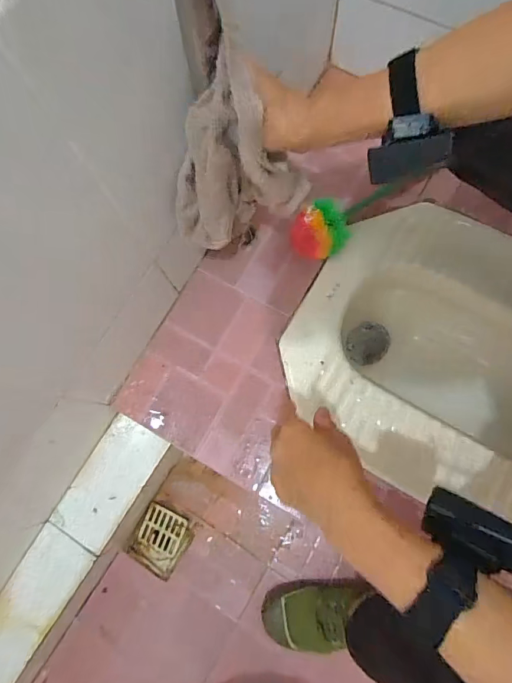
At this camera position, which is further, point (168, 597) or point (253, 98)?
point (168, 597)

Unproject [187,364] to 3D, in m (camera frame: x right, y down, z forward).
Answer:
(-0.105, 0.035, 0.607)

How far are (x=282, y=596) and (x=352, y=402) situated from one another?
0.360 m

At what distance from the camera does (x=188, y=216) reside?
465mm

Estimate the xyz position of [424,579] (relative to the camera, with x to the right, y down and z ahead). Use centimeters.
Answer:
(11.0, 15.4, 25.9)

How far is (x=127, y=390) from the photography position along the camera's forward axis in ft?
1.986

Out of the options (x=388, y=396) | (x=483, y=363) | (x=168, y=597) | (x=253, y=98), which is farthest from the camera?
(x=168, y=597)

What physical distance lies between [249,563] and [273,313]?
45.0 cm

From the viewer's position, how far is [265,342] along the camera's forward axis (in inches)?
24.35

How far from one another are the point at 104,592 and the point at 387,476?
1.792 feet

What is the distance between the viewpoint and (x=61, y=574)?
60.3 centimetres

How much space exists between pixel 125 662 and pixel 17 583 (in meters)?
0.244

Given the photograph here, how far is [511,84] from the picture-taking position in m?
0.295

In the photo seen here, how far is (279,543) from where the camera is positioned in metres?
0.715

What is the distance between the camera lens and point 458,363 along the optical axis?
2.135 feet

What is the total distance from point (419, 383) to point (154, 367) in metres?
0.443

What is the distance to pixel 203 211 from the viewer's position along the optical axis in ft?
1.503

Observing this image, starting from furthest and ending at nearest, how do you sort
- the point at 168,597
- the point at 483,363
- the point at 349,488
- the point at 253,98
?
the point at 168,597 > the point at 483,363 > the point at 253,98 > the point at 349,488

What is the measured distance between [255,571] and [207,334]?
434 millimetres

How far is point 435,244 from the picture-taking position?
64.4cm

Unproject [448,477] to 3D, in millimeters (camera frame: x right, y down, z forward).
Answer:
(264, 187, 548)

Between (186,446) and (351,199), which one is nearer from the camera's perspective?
(186,446)

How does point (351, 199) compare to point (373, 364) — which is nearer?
point (351, 199)
